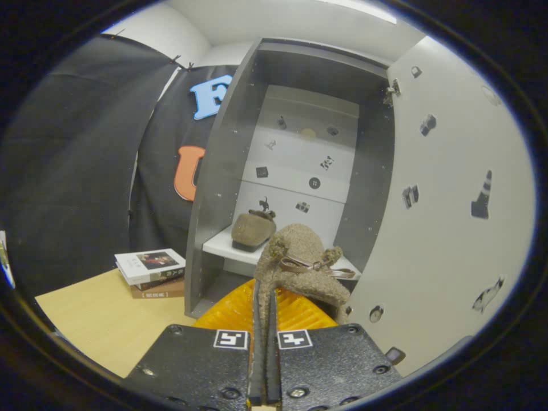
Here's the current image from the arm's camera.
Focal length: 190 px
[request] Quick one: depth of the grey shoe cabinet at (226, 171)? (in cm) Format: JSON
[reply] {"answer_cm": 41.3}
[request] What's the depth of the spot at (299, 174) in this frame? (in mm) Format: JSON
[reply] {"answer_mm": 599}
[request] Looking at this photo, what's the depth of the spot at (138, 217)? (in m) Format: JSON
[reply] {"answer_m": 0.812}
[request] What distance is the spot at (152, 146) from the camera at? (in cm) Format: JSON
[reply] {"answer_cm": 80.8}
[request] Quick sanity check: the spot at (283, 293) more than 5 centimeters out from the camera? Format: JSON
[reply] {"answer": true}
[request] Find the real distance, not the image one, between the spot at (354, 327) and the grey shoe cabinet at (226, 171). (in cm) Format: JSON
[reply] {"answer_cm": 40.9}
